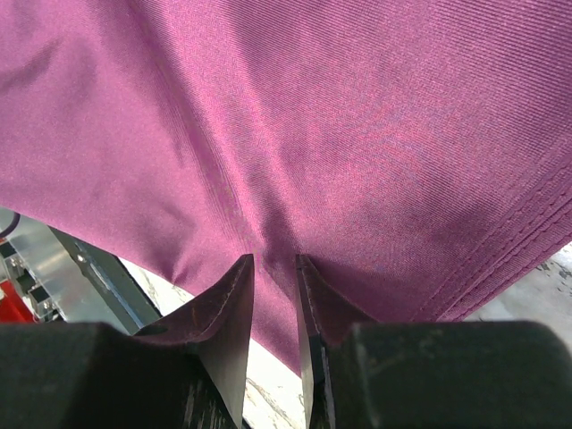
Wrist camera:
With respect to the gripper tips, the lateral displacement of the cloth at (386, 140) is 34mm to the right.
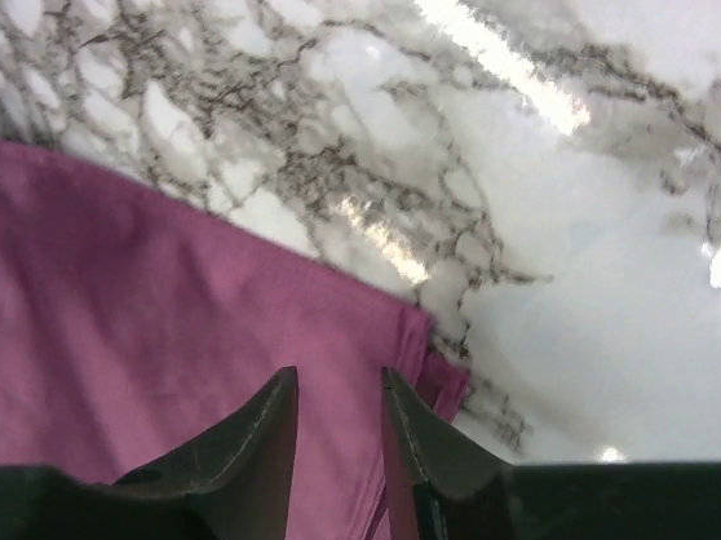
With respect to the gripper tips, the lateral displacement of the cloth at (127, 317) is 96mm to the left.
